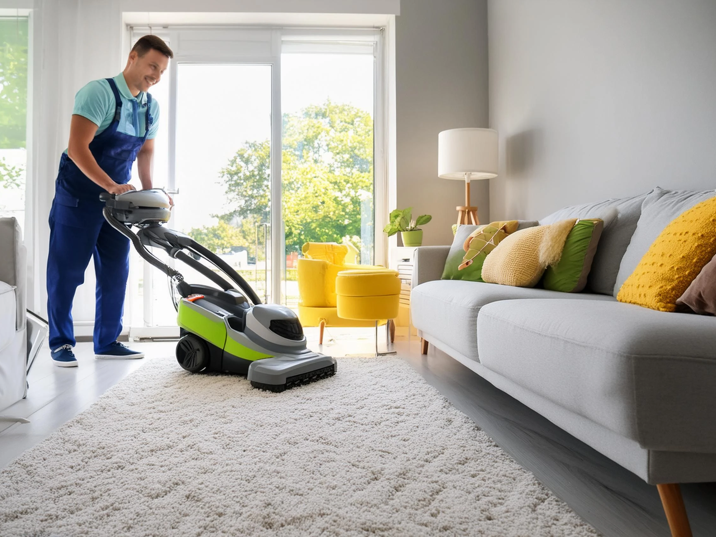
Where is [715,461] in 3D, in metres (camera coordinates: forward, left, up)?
(0.96, -0.66, -0.35)

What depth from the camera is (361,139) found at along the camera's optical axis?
4.37 metres

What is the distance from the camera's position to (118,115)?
2761mm

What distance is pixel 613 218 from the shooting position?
2.10 meters

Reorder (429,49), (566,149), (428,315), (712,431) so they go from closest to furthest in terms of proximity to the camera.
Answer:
(712,431) → (428,315) → (566,149) → (429,49)

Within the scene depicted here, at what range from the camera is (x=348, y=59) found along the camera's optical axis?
14.3 ft

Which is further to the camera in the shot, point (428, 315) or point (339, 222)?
point (339, 222)

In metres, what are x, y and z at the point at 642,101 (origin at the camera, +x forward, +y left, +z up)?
(2.30, -1.25, 0.73)

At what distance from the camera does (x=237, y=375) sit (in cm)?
238

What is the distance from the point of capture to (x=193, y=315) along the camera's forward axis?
7.63ft

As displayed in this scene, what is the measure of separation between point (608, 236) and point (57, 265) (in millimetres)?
2628

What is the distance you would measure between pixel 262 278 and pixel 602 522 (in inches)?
135

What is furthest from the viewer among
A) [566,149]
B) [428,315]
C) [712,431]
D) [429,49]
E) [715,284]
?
[429,49]

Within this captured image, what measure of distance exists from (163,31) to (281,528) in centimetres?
415

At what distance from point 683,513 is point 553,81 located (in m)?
2.69

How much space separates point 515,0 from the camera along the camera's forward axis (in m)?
3.60

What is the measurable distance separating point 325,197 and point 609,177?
91.9 inches

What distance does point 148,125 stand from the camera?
2.99 metres

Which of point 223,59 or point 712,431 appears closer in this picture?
point 712,431

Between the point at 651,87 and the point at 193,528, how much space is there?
2369 millimetres

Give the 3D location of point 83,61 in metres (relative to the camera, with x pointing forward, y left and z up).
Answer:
(3.78, 1.98, 1.49)

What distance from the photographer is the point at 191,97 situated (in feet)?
13.7

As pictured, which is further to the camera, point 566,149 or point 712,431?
point 566,149
